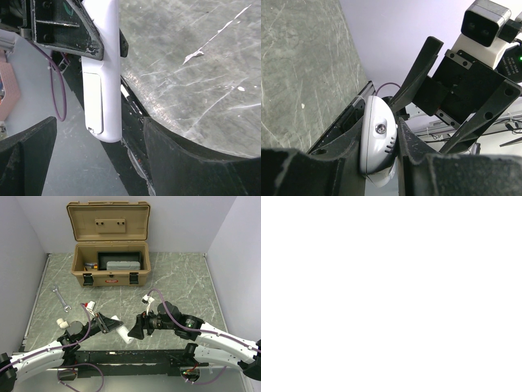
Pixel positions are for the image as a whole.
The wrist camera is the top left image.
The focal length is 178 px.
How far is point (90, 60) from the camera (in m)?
0.163
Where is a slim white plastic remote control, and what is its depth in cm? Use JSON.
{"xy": [103, 81], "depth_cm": 16.0}
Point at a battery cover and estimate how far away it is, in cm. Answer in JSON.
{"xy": [93, 102], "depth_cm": 17.5}
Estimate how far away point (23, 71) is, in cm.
62.7
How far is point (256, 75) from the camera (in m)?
0.236
